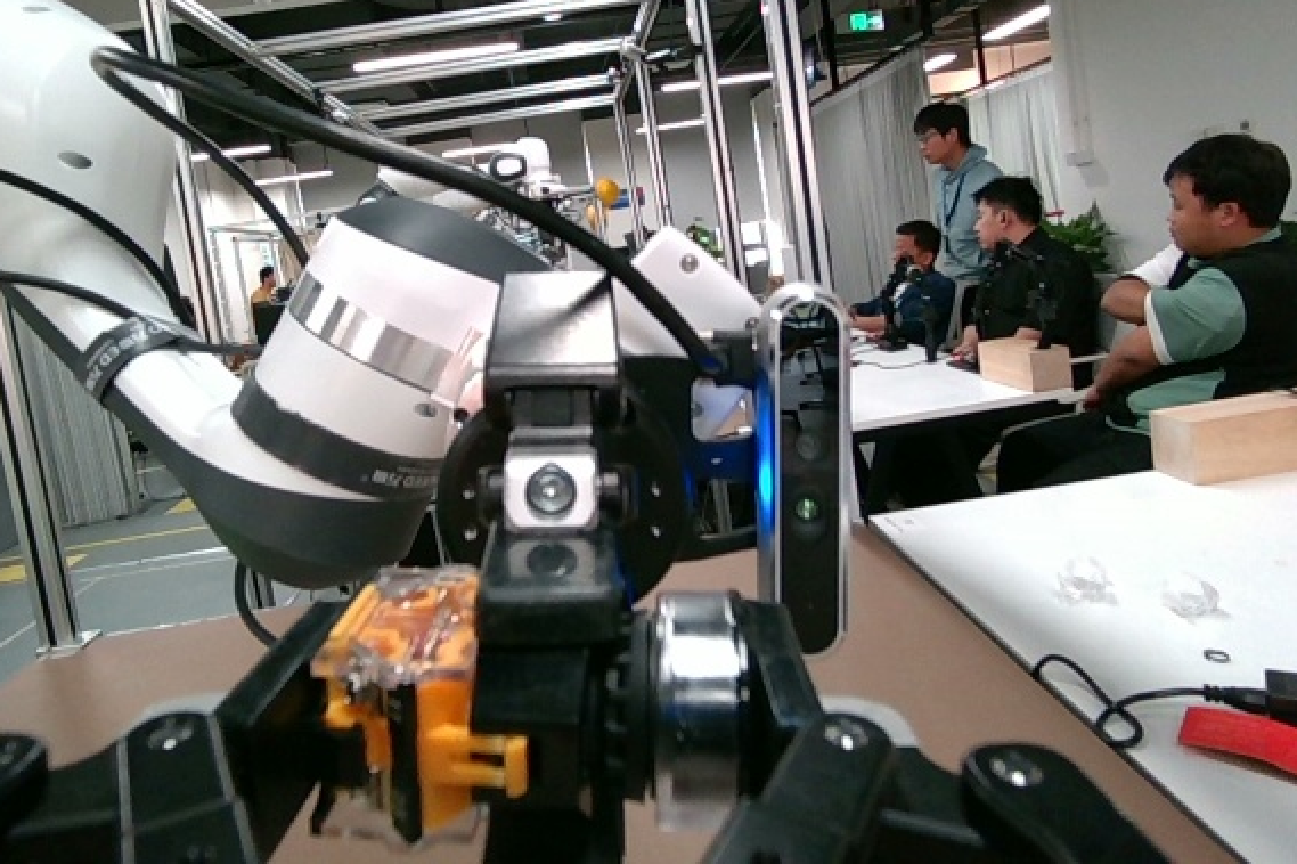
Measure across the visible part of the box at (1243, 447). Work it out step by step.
Real size ≈ 11.6 cm
Edges: (1236, 396), (1248, 478)
Size in the image = √((1248 − 1236)² + (478 − 396)²) = 83 px
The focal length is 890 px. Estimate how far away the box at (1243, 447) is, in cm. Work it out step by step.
Distance = focal length × real size ÷ size in the image = 890 × 11.6 ÷ 83 = 124.4 cm
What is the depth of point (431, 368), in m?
0.316
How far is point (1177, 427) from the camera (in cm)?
126.4
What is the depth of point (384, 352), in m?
0.315
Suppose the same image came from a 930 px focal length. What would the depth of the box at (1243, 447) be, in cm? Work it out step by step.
Distance = focal length × real size ÷ size in the image = 930 × 11.6 ÷ 83 = 130.0 cm
